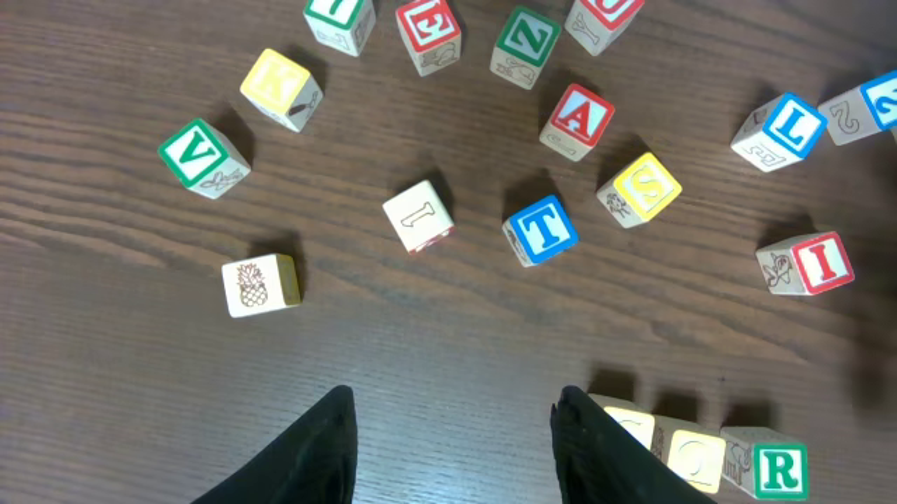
Operator: Reading this image like a line of Arabic text, which would you reach first, the pineapple block located at (259,277) or the red-edged block located at (575,128)?
Robot: the red-edged block
Operator: If a scanner read this picture from top to bottom, which of the yellow block located at (275,81) or the pineapple block located at (259,277) would get scanned first?
Robot: the yellow block
Operator: If the picture were gradually cropped from its left side, which of the red-edged block located at (575,128) or the yellow block located at (275,81) would survive longer?
Robot: the red-edged block
Operator: If the gripper's shell got scuffed by the pineapple block located at (259,277), which side, left or right in the camera's view, would the scuff most likely be on?
Robot: left
Operator: Zoomed in at the bottom of this image and scrolling up, which of the yellow block located at (275,81) or the pineapple block located at (259,277) comes into view first?
Robot: the pineapple block
